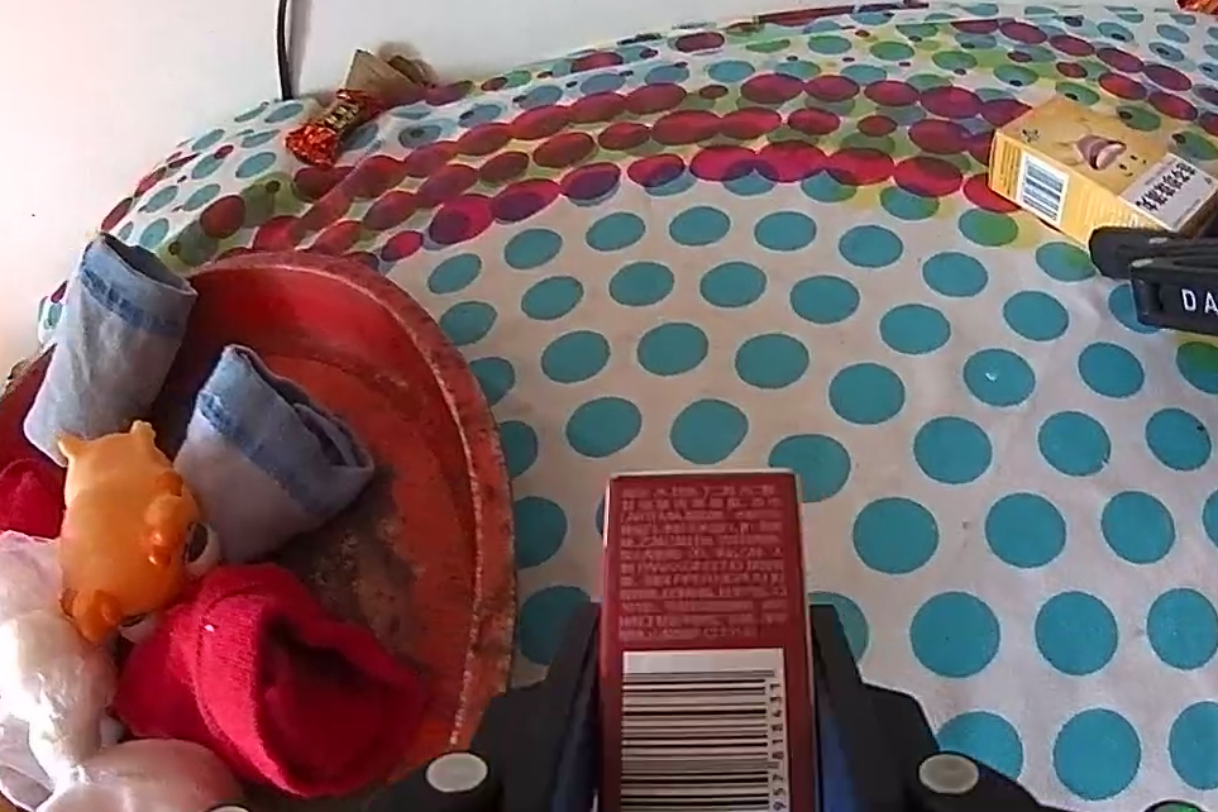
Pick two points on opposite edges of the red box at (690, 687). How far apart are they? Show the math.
Real span ≈ 2.8 cm
Endpoints: (601, 687), (811, 687)
Span in the image = 811 - 601 = 210 px
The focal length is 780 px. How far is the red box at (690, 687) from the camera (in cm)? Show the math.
Depth = focal length × real span / span in the image = 780 × 2.8 / 210 = 10.4 cm
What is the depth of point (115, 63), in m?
0.361
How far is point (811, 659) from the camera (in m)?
0.102
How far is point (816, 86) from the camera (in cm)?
36.4
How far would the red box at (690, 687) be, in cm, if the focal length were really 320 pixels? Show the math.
Depth = focal length × real span / span in the image = 320 × 2.8 / 210 = 4.3 cm
